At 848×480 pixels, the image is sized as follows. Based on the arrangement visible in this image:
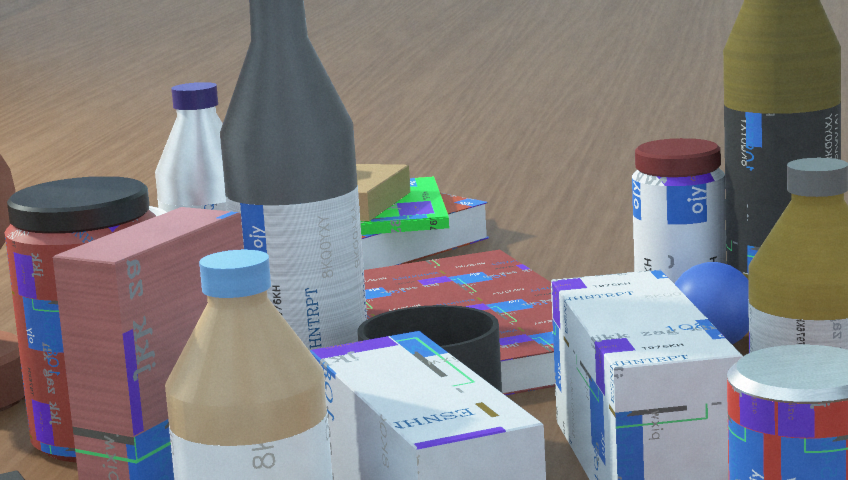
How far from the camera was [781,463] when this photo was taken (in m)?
0.755

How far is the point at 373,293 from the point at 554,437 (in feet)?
0.848

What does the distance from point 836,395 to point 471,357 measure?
261 mm

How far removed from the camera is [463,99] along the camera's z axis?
81.81 inches

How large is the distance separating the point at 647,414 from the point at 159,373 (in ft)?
0.799

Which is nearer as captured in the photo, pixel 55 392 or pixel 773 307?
pixel 773 307

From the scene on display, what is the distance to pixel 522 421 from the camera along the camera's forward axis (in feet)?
2.639

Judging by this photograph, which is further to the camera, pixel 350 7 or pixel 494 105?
pixel 350 7

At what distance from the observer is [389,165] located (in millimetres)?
1470

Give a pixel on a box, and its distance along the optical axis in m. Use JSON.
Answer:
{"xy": [640, 379], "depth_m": 0.890}

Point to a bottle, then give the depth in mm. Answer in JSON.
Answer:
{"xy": [246, 385], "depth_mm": 761}

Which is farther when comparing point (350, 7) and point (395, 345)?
point (350, 7)

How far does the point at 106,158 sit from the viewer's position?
1876 millimetres

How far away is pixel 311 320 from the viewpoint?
1014 mm

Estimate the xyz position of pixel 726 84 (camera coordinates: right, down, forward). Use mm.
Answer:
(199, -102, 1183)

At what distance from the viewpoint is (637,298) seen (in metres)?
0.995

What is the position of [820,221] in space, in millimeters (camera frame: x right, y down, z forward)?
(197, -9, 893)

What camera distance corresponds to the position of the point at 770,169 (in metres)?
1.168

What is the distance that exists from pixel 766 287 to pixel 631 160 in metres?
0.829
